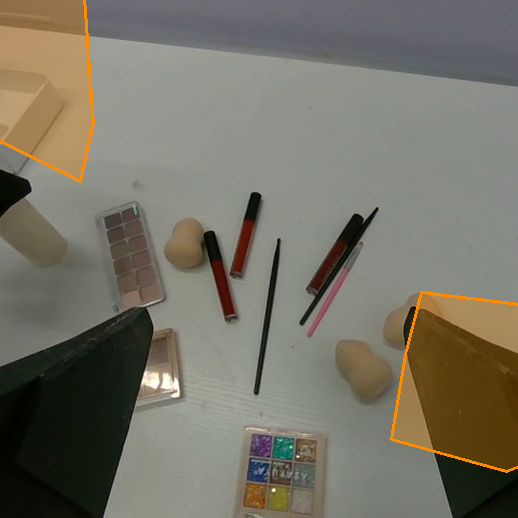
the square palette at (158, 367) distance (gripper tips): 28.1 centimetres
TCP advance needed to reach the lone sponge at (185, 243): 20.9 centimetres
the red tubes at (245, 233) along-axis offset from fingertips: 23.5 centimetres
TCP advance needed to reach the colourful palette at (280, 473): 1.2 centimetres
